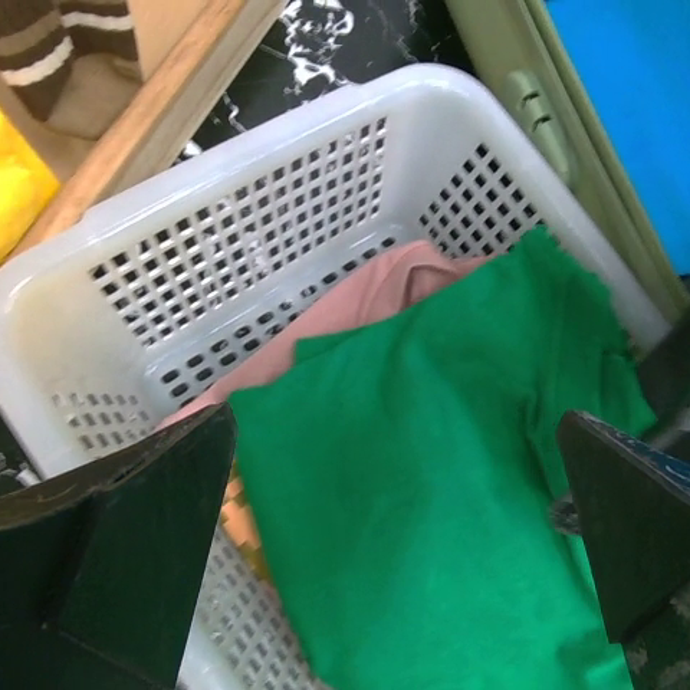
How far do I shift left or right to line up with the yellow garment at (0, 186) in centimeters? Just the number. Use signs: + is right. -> -18.0
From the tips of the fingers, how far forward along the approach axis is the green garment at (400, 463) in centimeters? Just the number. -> 4.8
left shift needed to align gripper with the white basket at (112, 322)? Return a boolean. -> true
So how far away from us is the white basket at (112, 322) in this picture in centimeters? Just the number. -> 26.5
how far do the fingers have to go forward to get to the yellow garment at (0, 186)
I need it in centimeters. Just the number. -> 13.3
